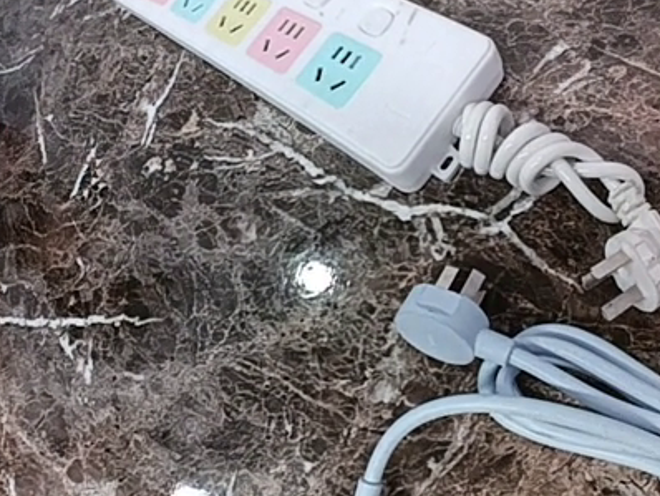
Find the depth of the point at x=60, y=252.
Seen from the camera, the point at x=60, y=252 lies at a depth of 36.6 cm.
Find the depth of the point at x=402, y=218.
Seen from the camera, the point at x=402, y=218 lies at a depth of 26.5 cm.
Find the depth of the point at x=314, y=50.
Seen from the camera, the point at x=314, y=50 lies at a depth of 27.3 cm.
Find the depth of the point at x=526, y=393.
Seen from the camera, the point at x=526, y=393 lies at a depth of 22.2 cm.
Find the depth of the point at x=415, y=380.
Seen from the camera, the point at x=415, y=380 lies at a depth of 24.4 cm.
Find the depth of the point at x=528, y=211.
Seen from the camera, the point at x=528, y=211 lies at a depth of 24.0 cm.
